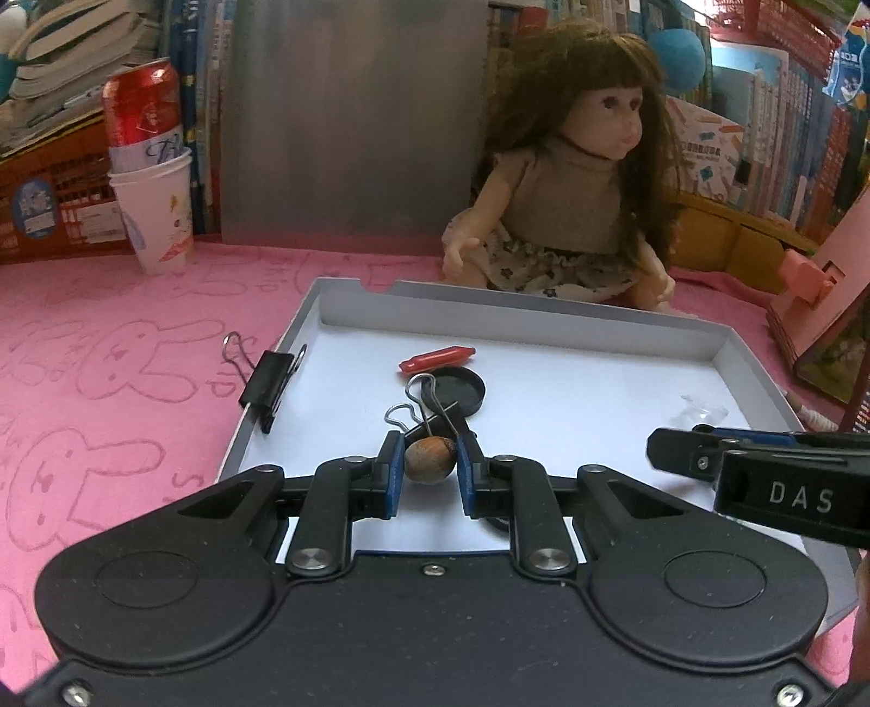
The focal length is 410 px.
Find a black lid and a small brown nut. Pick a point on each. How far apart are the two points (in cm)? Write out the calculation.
Black lid: pixel (457, 389), depth ≈ 21.2 cm
Small brown nut: pixel (430, 466), depth ≈ 14.5 cm
Difference in the image plane ≈ 2.5 cm
Depth difference = 21.2 - 14.5 = 6.7 cm
Distance = √(difference in the image plane² + depth difference²) = √(2.5² + 6.7²) = 7.2 cm
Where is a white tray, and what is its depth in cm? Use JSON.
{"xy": [544, 305], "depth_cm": 24.5}
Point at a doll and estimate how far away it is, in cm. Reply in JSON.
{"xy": [571, 191], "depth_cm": 27.6}
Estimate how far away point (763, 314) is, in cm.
34.9
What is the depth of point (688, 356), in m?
0.261
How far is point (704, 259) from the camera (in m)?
0.383
